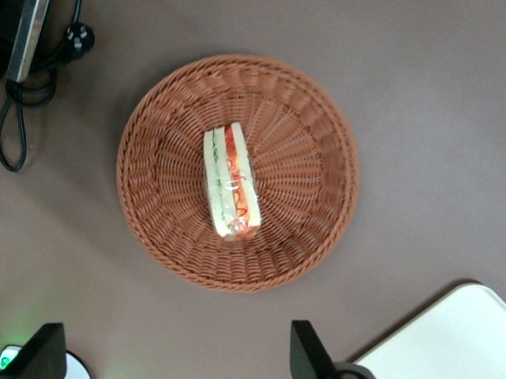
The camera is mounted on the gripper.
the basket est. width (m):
0.290
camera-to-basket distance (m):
0.486
